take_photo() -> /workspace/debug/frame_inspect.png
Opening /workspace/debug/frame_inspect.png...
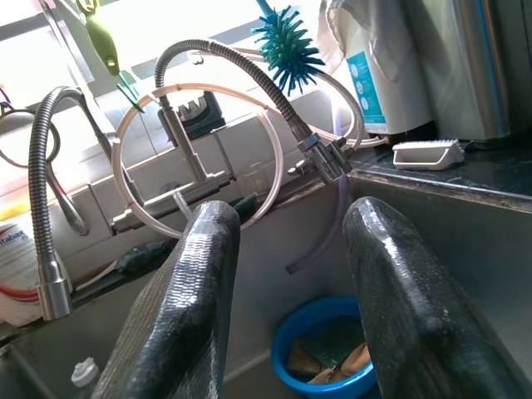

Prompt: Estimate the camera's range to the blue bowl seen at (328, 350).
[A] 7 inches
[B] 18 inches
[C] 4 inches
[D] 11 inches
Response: B

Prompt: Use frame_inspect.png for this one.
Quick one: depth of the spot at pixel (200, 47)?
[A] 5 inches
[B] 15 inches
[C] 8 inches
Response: B

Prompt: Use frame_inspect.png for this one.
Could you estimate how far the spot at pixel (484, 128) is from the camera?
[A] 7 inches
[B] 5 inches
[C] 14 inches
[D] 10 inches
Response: C

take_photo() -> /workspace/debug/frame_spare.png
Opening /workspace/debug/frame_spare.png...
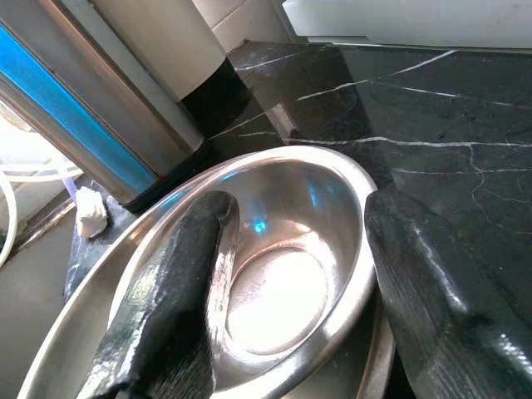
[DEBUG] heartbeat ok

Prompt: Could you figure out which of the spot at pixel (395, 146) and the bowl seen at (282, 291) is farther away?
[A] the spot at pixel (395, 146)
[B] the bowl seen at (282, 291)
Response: A

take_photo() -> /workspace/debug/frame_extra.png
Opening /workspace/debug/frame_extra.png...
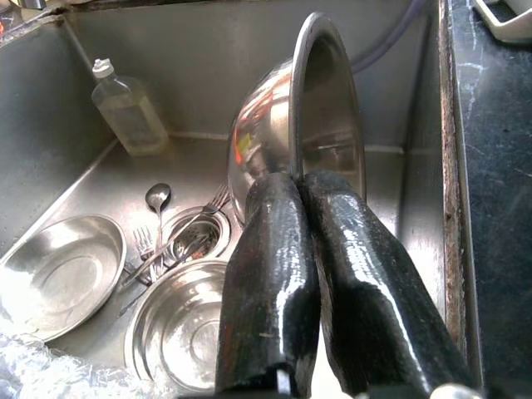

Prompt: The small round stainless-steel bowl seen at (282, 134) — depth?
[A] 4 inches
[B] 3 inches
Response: A

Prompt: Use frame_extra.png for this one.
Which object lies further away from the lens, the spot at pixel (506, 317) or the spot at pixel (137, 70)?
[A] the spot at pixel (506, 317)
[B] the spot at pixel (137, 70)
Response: B

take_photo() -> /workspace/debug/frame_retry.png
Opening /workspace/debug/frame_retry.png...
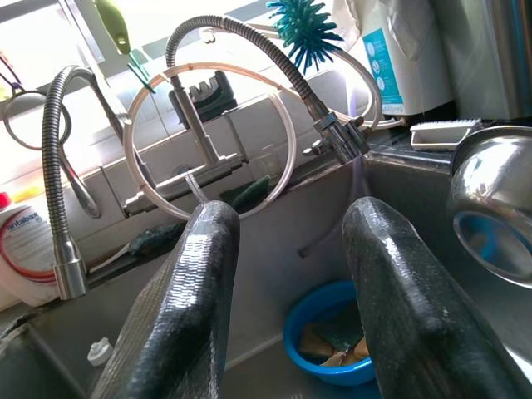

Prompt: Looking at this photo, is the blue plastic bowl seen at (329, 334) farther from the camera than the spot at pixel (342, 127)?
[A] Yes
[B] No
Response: A

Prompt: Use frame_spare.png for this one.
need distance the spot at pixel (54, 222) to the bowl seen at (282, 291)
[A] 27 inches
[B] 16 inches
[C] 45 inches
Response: B

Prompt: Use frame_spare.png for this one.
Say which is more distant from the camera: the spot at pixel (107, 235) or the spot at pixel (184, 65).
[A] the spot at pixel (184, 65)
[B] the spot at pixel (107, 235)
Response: A

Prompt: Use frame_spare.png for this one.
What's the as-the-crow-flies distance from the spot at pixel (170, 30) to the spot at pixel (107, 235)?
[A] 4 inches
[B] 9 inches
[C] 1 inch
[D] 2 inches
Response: B

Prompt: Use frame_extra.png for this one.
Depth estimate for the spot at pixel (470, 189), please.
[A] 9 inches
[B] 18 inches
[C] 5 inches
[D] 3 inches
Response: C

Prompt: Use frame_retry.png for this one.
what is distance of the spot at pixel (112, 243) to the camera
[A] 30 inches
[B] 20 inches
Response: B

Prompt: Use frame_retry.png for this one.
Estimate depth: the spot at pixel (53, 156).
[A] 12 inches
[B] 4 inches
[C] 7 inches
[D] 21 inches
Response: A

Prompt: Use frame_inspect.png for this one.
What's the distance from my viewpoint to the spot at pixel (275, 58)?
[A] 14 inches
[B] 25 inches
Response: A

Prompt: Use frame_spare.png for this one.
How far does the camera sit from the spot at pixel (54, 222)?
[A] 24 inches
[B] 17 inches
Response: B

